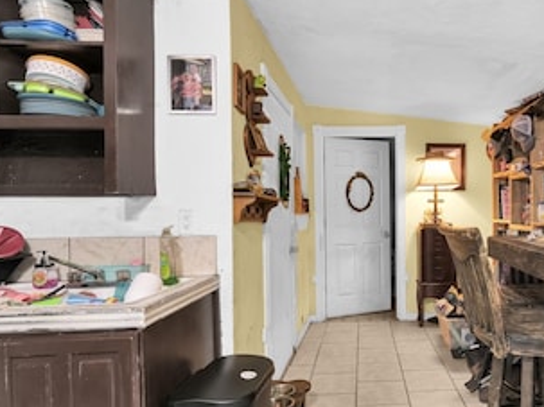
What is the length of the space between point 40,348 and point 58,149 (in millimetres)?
958

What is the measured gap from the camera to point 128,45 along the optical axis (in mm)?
1838

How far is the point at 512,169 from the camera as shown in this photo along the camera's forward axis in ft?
10.8

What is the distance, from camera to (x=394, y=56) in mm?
2677

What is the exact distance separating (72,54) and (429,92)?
254 cm

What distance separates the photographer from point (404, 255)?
4.21m

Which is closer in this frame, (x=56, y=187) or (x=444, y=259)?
(x=56, y=187)

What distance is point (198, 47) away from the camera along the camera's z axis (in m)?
1.98

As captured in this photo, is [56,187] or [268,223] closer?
[56,187]

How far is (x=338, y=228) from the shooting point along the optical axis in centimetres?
452

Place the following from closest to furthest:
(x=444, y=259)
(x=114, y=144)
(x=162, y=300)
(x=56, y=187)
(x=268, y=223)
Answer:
(x=162, y=300) → (x=114, y=144) → (x=56, y=187) → (x=268, y=223) → (x=444, y=259)

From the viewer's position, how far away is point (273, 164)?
2.96m

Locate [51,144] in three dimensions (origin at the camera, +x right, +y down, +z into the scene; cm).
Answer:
(-88, -25, 209)

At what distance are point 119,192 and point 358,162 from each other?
3.26m

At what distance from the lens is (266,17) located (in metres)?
2.36

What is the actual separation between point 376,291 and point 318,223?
3.58 feet

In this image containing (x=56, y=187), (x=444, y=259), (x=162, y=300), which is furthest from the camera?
(x=444, y=259)

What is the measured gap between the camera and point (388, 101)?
3.76m

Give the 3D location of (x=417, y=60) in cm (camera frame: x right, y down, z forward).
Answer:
(100, -97, 267)

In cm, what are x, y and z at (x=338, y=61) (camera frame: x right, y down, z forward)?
(51, -99, 292)

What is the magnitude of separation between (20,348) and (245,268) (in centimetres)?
94

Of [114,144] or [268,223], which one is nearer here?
[114,144]

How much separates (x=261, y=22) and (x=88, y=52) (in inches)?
37.5
